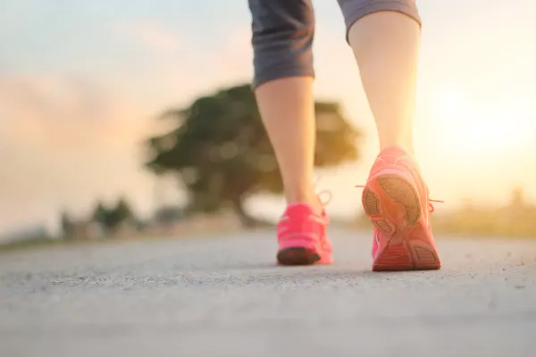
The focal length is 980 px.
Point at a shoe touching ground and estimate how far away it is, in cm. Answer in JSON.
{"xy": [303, 236], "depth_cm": 163.4}
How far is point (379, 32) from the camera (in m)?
1.388
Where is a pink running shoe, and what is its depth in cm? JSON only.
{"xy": [399, 214], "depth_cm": 133.8}
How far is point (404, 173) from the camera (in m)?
1.313
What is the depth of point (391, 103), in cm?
137.7
